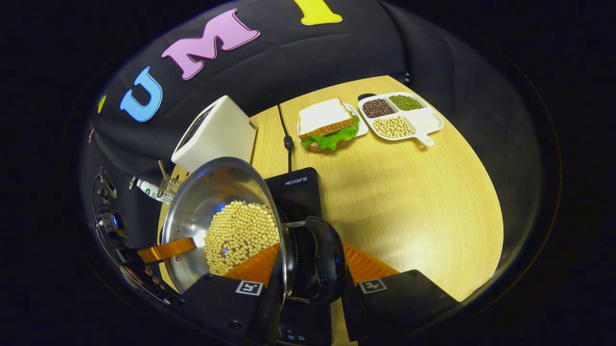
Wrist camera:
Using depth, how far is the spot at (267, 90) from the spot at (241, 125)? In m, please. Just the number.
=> 0.288
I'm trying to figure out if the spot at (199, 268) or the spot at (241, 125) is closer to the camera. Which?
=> spot at (199, 268)
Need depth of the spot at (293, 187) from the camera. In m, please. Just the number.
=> 0.214
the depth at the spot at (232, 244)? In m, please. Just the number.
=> 0.186
